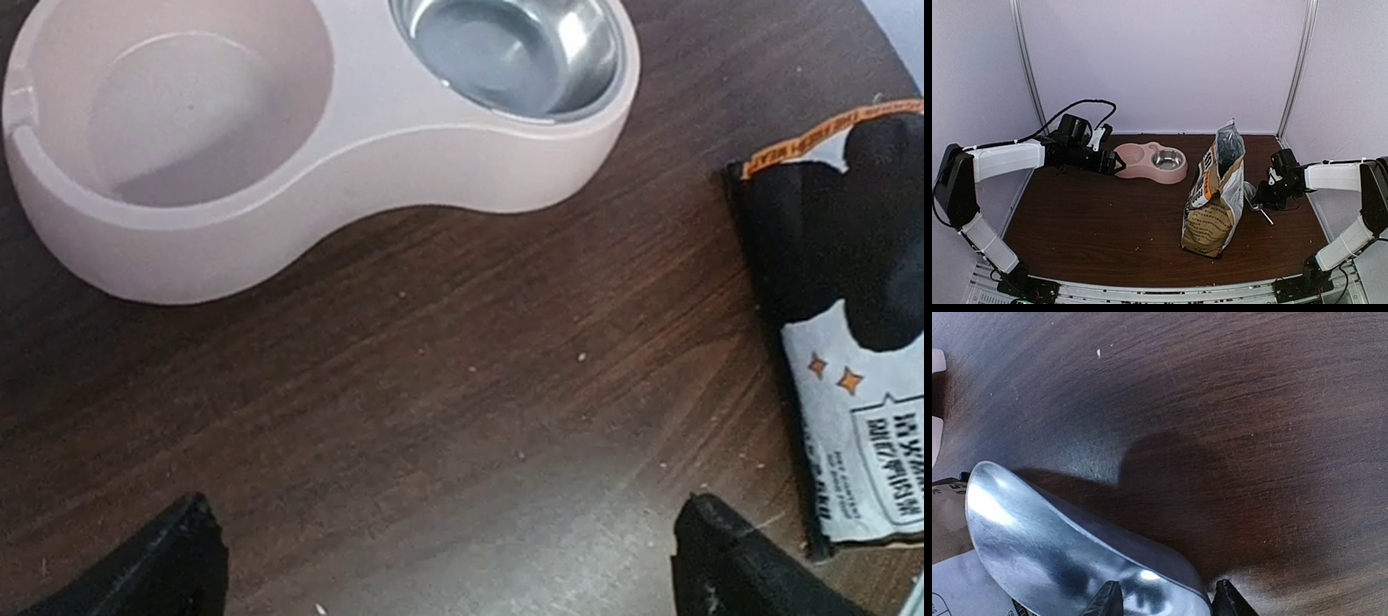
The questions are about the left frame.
Q: Report the distance the bag @ (892, 313) lies ahead of the fingertips along the gripper's heading. No need to be exact. Tell me briefly.
A: About 12 cm.
Q: how far left or right do the fingers have to go to be in line with the bag @ (892, 313)
No need to be exact. Tell me briefly.
A: Just about 20 cm right.
